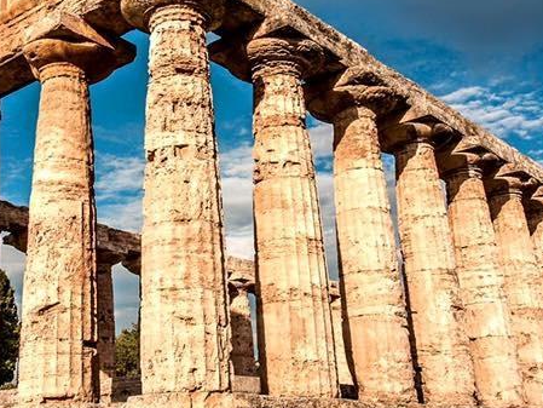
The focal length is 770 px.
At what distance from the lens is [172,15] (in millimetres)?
11924

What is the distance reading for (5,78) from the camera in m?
15.1

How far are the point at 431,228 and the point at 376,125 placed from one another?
244 centimetres

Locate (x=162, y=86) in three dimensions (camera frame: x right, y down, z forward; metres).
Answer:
(-1.65, -1.78, 11.54)

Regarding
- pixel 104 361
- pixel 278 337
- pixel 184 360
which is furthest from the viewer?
pixel 104 361

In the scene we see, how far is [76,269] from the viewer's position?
40.1ft

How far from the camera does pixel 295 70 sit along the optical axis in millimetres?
13837

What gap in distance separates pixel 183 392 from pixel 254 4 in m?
6.60

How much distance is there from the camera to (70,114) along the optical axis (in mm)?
13175

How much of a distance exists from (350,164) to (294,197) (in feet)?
9.73

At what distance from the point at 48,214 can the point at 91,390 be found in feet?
9.41

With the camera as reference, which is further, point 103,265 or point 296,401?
point 103,265

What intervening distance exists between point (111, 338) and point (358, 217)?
12.2 meters

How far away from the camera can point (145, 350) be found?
10.4m

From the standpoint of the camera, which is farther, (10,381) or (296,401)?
(10,381)

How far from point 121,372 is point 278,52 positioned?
31.7m

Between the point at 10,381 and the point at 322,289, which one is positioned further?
the point at 10,381

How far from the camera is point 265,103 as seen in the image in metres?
13.6

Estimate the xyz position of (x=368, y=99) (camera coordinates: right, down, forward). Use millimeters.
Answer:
(1933, -2130, 16028)

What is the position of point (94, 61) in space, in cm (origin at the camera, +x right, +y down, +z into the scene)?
(-320, -260, 1363)

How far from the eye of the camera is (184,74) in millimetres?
11619

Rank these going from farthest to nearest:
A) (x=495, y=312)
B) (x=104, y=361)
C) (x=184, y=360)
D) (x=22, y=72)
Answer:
(x=104, y=361) → (x=495, y=312) → (x=22, y=72) → (x=184, y=360)

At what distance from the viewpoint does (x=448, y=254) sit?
16.8 meters
